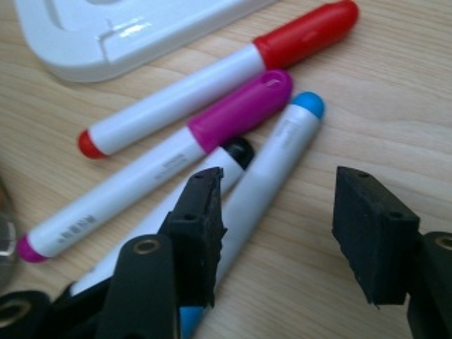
Operator: what depth is the purple marker at 236,113 at
[centimetres] Roughly is fine. Return JSON.
Robot: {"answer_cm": 13}
Operator: Whats the length of the purple marker at 236,113
[centimetres] Roughly is fine. Return JSON.
Robot: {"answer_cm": 13}
